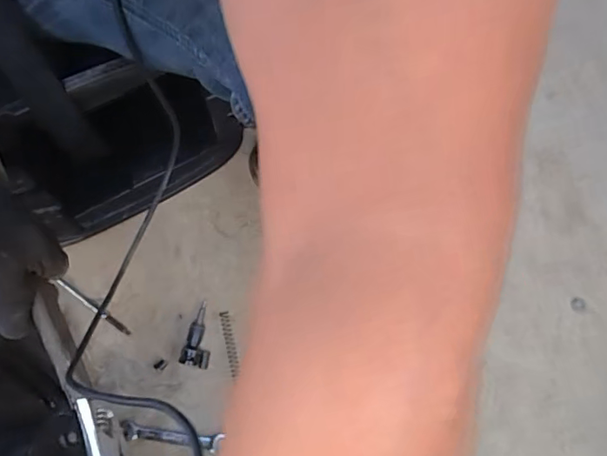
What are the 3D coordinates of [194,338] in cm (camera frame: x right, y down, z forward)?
(-13.2, 13.4, 60.4)

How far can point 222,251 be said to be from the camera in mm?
638

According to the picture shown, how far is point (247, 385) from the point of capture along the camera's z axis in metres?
0.148

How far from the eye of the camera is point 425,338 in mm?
110

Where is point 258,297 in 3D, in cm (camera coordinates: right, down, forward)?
(-1.3, 2.0, 14.7)

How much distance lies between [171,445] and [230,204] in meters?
0.302

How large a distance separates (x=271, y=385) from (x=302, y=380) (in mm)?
14

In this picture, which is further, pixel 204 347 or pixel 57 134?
pixel 204 347

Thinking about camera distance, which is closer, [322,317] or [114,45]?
[322,317]

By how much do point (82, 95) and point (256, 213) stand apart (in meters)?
0.269

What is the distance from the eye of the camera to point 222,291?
62.8 cm

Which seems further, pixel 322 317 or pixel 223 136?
pixel 223 136

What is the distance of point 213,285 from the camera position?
630 millimetres

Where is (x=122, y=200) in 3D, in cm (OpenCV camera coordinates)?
(-22.1, -3.3, 61.1)

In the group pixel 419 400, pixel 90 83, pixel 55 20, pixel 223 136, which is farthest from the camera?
pixel 223 136

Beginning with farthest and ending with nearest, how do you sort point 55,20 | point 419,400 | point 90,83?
point 90,83, point 55,20, point 419,400

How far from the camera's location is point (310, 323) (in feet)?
0.405

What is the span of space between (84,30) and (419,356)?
38.6cm

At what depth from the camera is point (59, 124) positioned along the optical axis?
0.434 meters

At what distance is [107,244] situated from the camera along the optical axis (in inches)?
25.07

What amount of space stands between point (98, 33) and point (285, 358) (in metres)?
0.352

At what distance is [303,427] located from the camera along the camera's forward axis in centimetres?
12.2

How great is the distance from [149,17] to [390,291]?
0.234m
